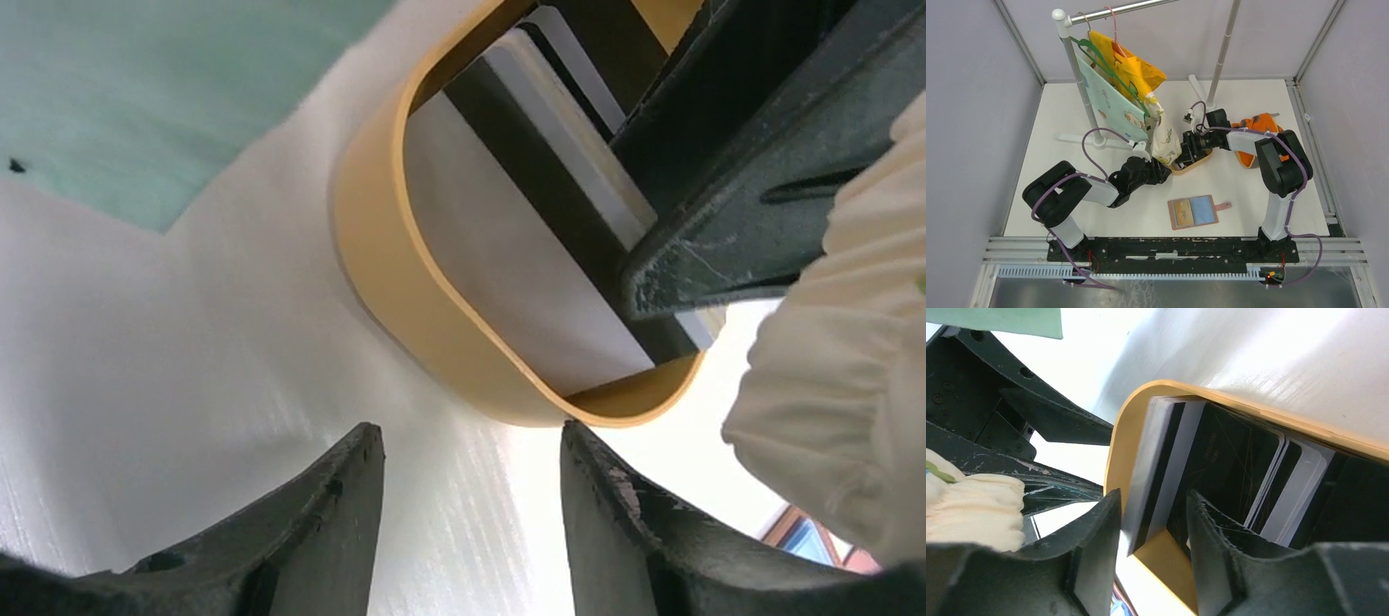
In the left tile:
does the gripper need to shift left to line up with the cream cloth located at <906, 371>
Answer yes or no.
no
